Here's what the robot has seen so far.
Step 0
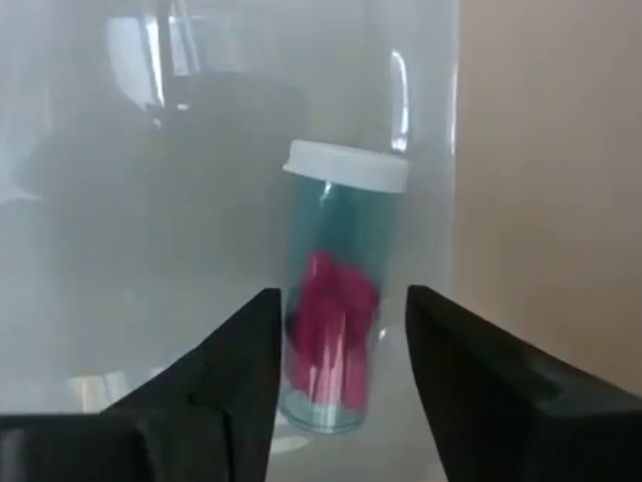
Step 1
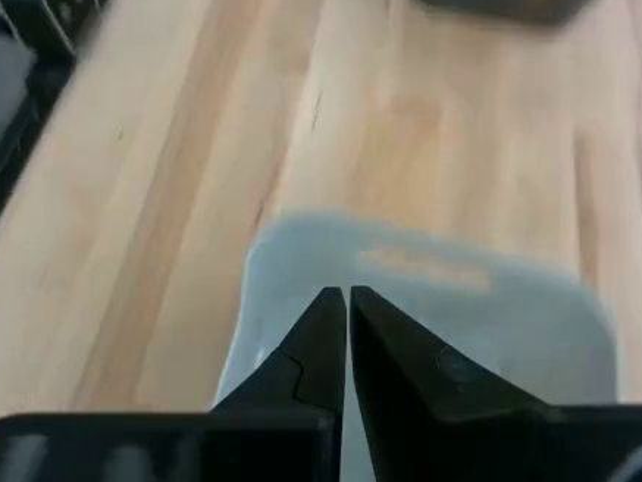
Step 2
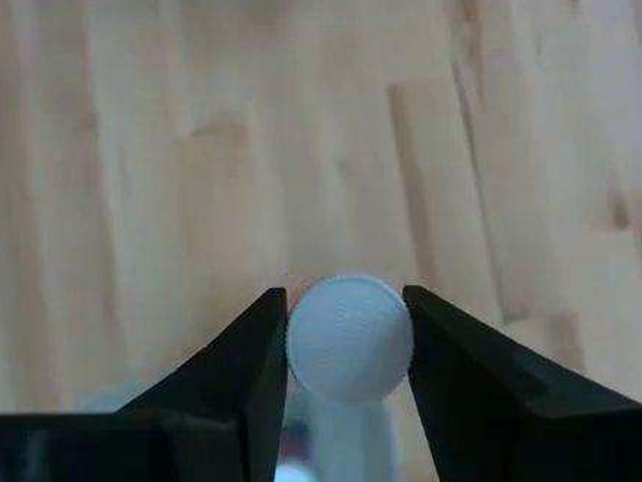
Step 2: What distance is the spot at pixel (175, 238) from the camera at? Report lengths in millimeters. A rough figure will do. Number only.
281
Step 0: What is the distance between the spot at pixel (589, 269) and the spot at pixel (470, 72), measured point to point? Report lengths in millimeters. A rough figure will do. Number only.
65
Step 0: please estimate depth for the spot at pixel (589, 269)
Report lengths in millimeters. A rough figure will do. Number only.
135
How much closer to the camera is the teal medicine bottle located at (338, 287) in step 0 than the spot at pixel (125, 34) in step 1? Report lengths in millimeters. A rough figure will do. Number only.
192
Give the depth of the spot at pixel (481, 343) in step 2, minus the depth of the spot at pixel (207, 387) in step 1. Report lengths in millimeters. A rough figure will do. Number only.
-146
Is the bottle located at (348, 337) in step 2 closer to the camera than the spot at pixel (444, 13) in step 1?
yes
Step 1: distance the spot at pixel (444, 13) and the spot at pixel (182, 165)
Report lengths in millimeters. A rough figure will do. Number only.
217
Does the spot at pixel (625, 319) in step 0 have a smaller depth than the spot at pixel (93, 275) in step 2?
yes
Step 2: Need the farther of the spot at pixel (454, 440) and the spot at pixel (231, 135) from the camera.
spot at pixel (231, 135)
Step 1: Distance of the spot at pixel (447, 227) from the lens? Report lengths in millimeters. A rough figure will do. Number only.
273
